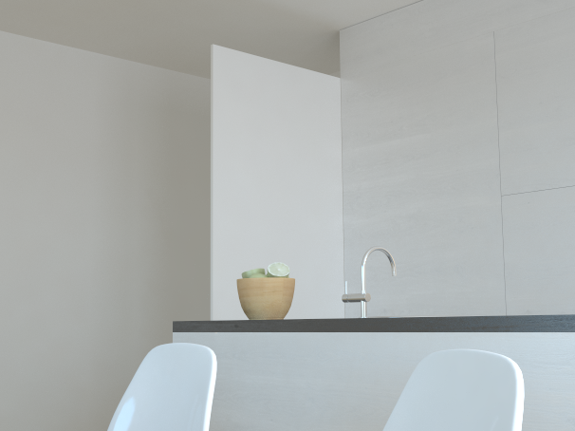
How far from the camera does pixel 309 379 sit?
8.23 ft

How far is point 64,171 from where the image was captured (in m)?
5.29

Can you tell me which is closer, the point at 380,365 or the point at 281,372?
the point at 380,365

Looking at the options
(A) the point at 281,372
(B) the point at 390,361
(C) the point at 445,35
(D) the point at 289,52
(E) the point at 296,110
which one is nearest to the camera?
(B) the point at 390,361

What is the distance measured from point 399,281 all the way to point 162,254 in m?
1.84

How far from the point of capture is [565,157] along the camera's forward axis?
391 cm

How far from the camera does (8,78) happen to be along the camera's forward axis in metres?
5.10

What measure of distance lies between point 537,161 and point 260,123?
4.91 feet

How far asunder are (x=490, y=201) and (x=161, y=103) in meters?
2.59

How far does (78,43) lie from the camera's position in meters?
5.33

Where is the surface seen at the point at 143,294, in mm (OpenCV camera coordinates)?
(-950, 524, 5587)

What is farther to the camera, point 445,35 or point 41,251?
point 41,251

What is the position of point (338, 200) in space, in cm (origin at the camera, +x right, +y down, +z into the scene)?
(30, -9, 496)

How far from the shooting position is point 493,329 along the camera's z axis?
2.04 m

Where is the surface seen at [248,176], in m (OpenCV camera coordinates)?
(-0.21, -0.21, 4.51)

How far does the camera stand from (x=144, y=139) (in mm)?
5712

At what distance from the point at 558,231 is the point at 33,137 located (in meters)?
3.14

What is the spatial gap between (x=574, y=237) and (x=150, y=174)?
2.95 meters

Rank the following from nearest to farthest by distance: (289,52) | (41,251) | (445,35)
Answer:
(445,35) < (41,251) < (289,52)

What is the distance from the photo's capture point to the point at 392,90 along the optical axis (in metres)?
4.76

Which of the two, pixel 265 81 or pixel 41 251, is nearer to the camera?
pixel 265 81

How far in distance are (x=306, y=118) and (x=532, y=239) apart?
59.9 inches

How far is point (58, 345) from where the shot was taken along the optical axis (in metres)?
5.15
